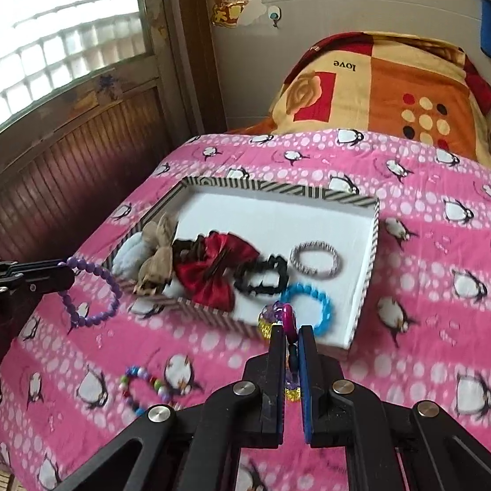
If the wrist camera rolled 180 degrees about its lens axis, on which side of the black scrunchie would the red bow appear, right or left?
right
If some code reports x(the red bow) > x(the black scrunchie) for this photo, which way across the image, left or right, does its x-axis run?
left
